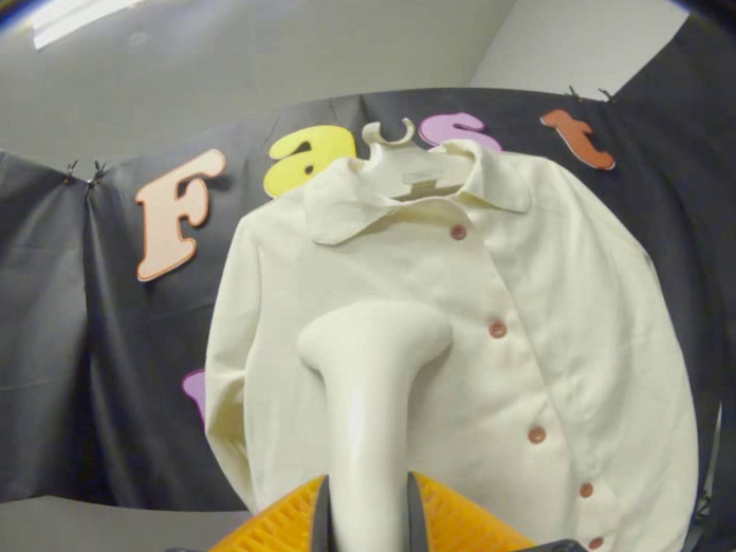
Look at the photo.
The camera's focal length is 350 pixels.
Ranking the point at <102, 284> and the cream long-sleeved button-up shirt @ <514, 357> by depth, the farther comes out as the point at <102, 284>.
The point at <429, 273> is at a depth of 27.9 cm.
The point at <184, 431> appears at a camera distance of 55.5 cm.
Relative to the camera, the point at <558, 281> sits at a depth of 27.8 cm.
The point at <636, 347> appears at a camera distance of 24.4 cm.
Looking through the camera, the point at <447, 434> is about 21.6 cm away.
